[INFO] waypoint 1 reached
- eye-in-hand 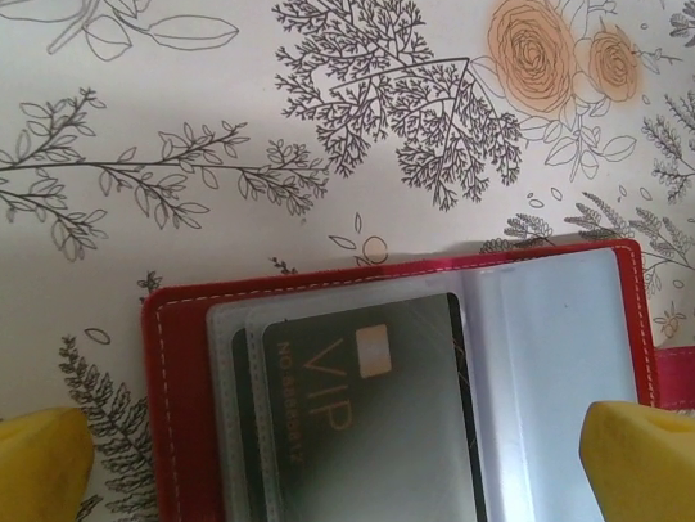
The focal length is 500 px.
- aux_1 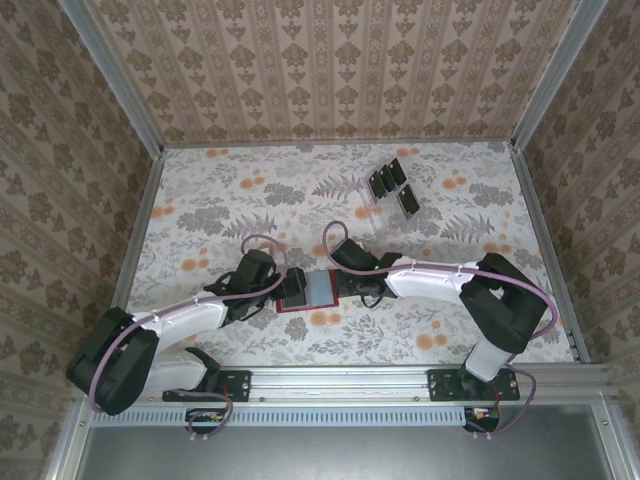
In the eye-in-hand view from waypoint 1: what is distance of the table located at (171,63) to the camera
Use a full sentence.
Seen from the camera, the table located at (171,63) lies at a depth of 109 mm.
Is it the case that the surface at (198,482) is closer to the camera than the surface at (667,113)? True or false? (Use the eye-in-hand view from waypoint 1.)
True.
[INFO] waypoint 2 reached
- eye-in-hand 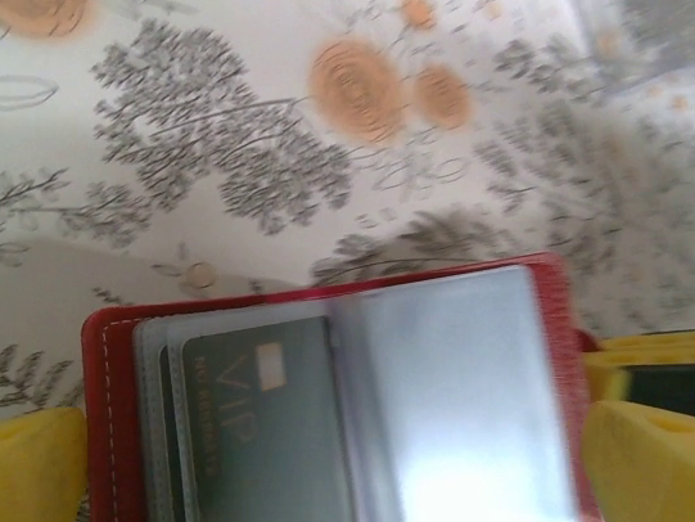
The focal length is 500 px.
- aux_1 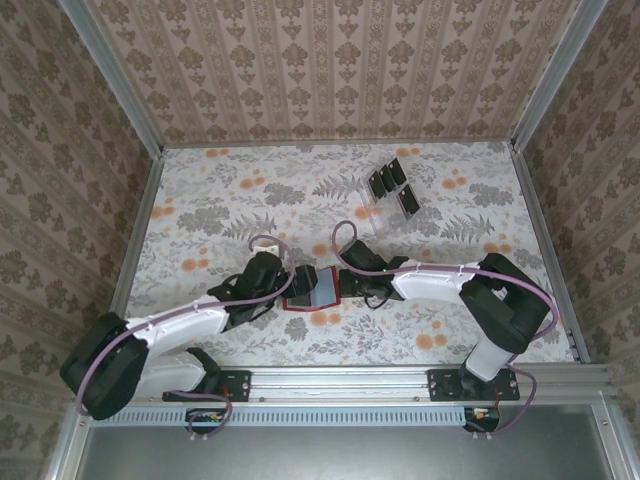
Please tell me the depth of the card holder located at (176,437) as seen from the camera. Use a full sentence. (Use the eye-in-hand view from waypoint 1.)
The camera is separated from the card holder located at (176,437) by 101 mm.
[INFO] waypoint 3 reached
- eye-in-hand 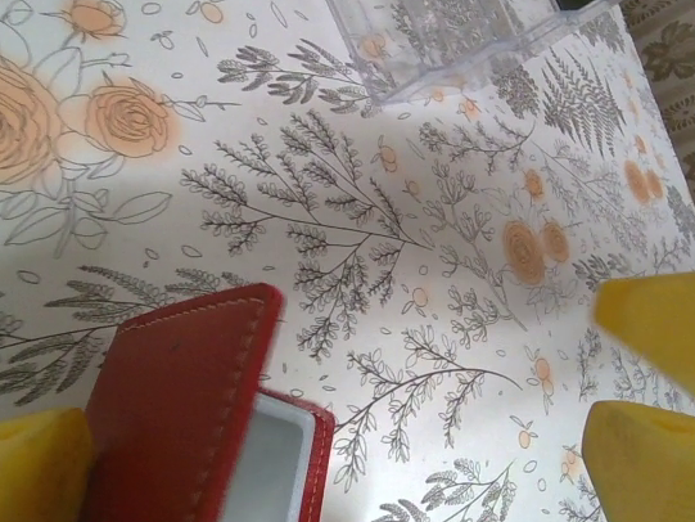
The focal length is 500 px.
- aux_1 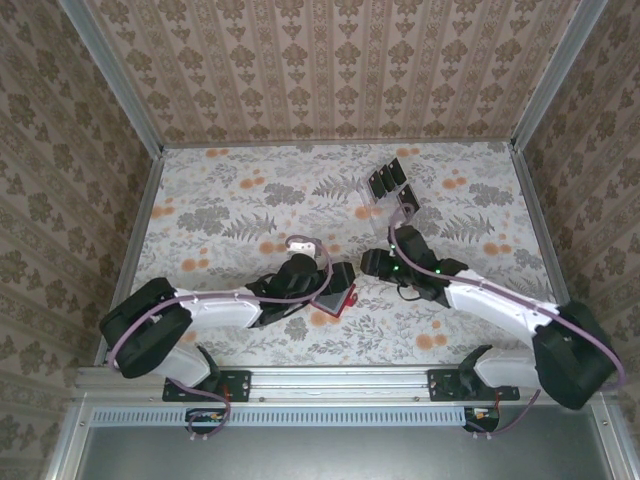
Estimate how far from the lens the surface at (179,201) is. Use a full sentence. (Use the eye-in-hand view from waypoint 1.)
From the lens, the surface at (179,201) is about 108 mm away.
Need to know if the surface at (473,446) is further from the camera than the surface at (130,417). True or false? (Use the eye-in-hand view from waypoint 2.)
True.
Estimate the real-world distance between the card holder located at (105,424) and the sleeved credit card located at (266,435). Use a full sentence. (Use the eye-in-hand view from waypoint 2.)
The distance separating the card holder located at (105,424) and the sleeved credit card located at (266,435) is roughly 32 mm.
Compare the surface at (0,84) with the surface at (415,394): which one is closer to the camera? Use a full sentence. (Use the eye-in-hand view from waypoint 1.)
When the surface at (0,84) and the surface at (415,394) are compared by distance to the camera, the closer is the surface at (0,84).
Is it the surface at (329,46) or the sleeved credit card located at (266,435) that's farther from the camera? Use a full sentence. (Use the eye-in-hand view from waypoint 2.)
Between the surface at (329,46) and the sleeved credit card located at (266,435), the more distant from the lens is the surface at (329,46).
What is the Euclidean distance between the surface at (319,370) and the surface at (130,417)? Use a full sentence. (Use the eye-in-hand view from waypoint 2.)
The distance from the surface at (319,370) to the surface at (130,417) is 40 mm.
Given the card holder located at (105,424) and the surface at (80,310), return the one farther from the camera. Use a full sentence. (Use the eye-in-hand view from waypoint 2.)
Of the card holder located at (105,424) and the surface at (80,310), the one farther from the camera is the surface at (80,310).
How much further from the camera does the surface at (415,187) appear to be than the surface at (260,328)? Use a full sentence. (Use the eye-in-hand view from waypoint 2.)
The surface at (415,187) is farther from the camera than the surface at (260,328) by 86 mm.
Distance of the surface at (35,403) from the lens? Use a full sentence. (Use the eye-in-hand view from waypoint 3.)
Along the camera's viewing axis, the surface at (35,403) is 126 mm out.
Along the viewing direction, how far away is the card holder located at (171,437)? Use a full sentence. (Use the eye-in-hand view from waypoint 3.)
As far as I can tell, the card holder located at (171,437) is 82 mm from the camera.
